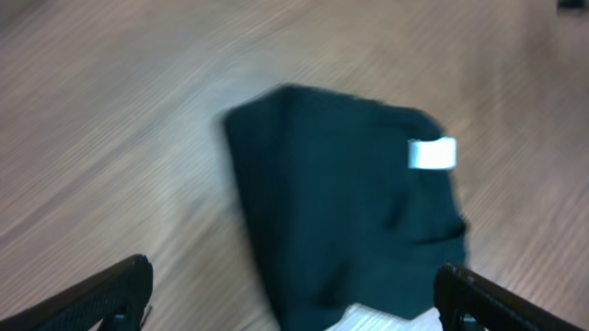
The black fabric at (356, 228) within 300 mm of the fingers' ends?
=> yep
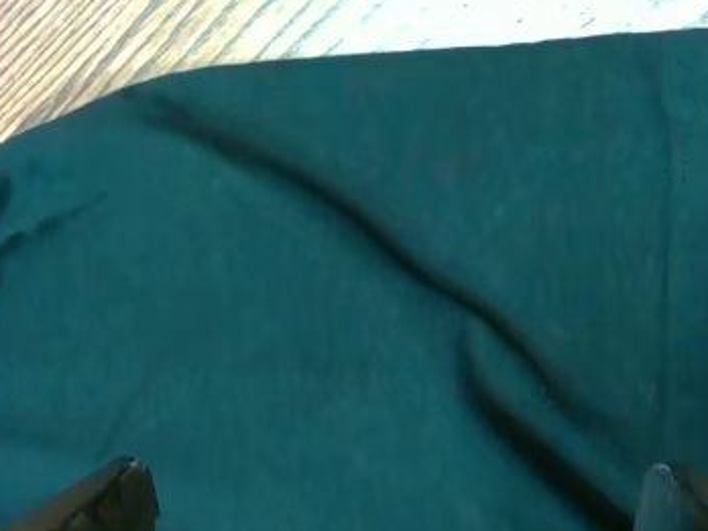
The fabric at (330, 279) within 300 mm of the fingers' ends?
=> yep
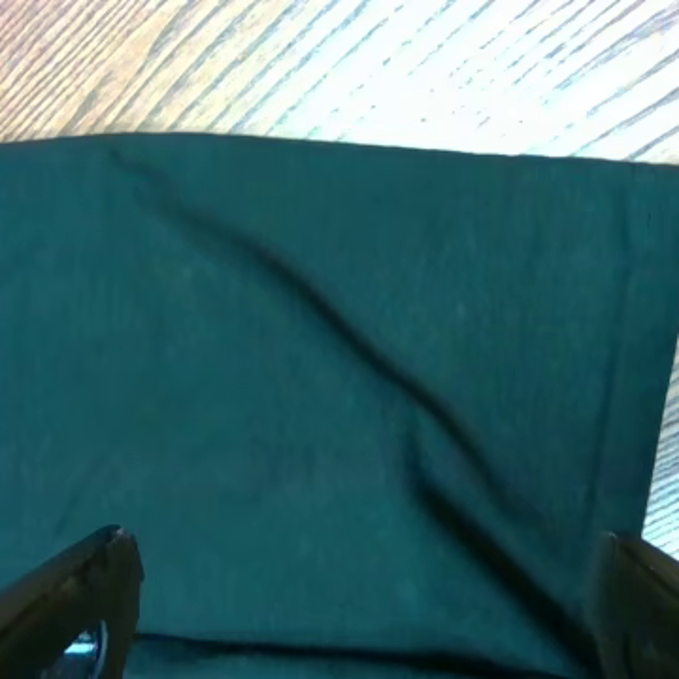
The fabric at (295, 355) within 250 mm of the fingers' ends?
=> yep
